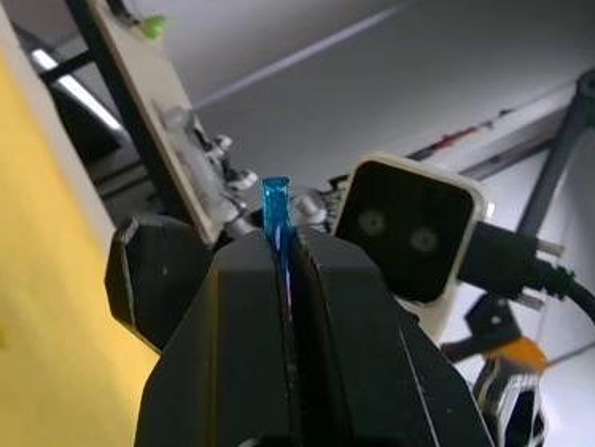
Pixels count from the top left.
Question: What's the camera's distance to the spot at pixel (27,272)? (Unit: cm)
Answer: ~39.7 cm.

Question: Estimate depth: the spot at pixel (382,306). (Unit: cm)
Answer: ~7.6 cm.

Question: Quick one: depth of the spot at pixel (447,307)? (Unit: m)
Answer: ~0.217 m.

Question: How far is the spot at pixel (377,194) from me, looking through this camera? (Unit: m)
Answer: ~0.223 m.

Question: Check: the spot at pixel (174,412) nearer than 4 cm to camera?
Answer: No.

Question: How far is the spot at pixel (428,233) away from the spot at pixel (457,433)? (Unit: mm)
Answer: ~157 mm.

